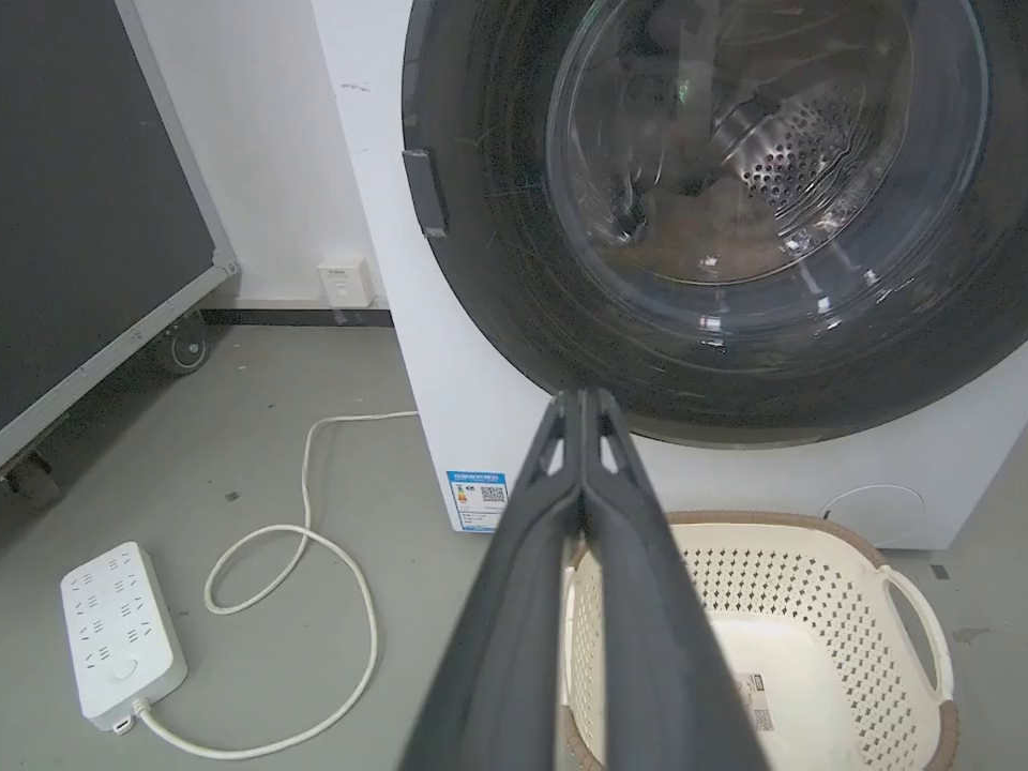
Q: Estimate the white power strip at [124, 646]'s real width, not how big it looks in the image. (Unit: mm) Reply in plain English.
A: The real width of the white power strip at [124, 646] is roughly 109mm.
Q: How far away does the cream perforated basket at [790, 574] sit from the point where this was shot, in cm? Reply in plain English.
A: The camera sees the cream perforated basket at [790, 574] at a depth of 55.5cm.
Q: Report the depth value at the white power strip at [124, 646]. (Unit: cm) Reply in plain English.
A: The z-distance from the camera to the white power strip at [124, 646] is 56.8cm.
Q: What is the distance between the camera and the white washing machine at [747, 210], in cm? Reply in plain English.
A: The white washing machine at [747, 210] has a depth from the camera of 44.7cm.
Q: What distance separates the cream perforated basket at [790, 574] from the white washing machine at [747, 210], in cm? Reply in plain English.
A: The actual distance between the cream perforated basket at [790, 574] and the white washing machine at [747, 210] is close to 38.0cm.
